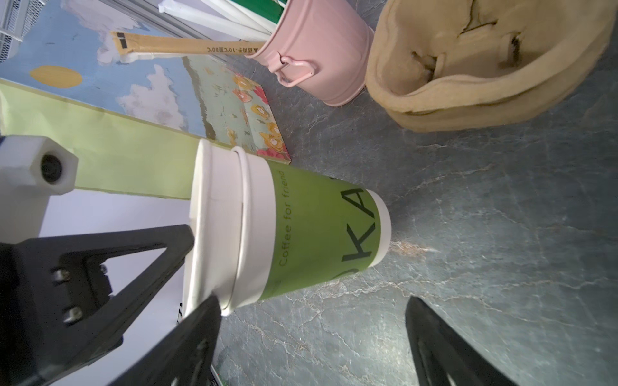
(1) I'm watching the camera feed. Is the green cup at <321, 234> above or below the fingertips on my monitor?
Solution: Above
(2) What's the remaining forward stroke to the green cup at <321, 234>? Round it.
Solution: Approximately 4 centimetres
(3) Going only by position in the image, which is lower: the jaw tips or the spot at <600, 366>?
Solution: The spot at <600, 366>
